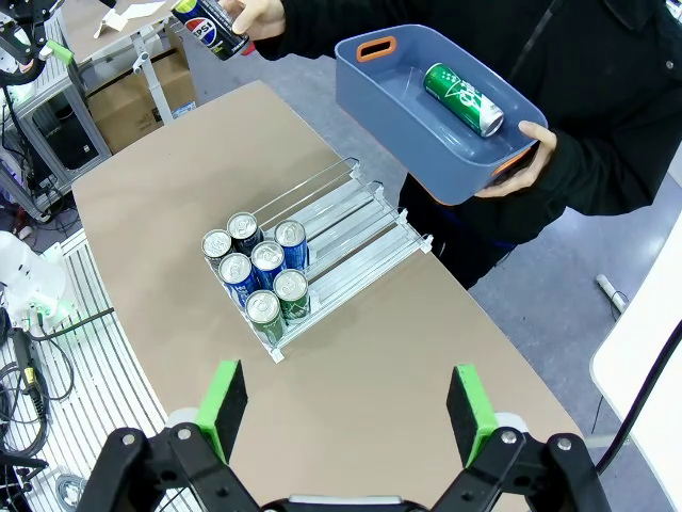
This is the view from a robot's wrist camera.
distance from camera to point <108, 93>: 166 cm
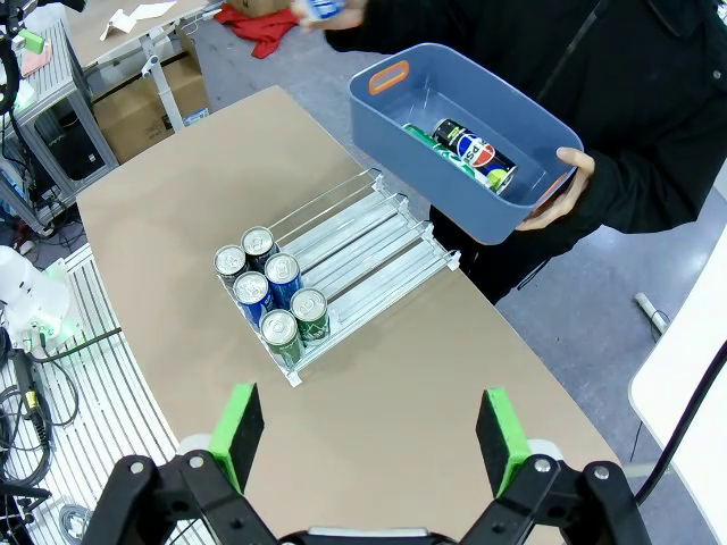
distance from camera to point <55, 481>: 65 cm
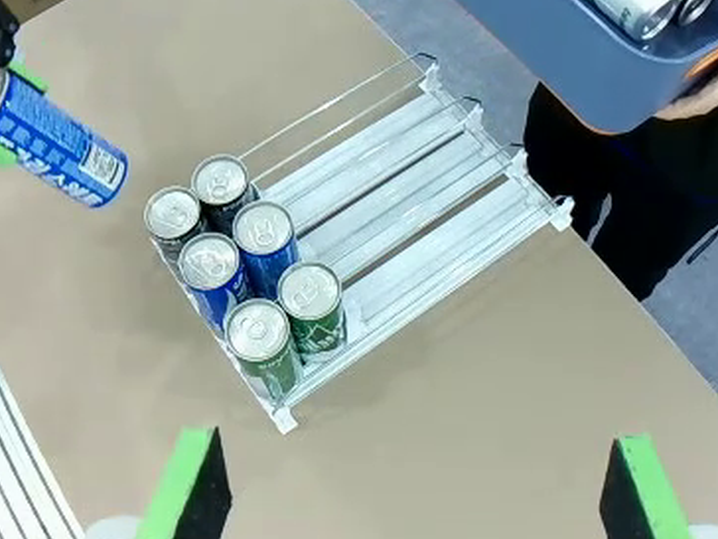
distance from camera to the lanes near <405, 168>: 78 cm
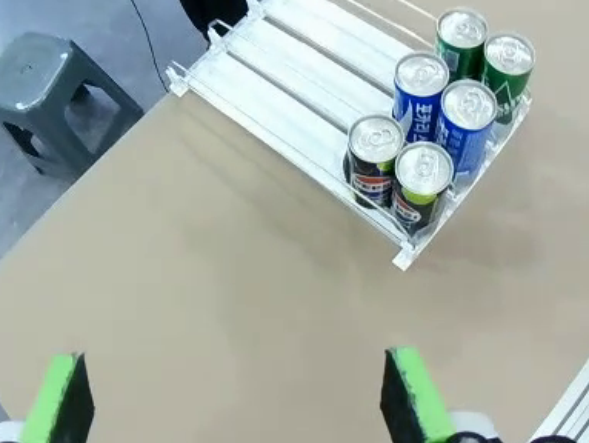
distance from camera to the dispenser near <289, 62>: 68 cm
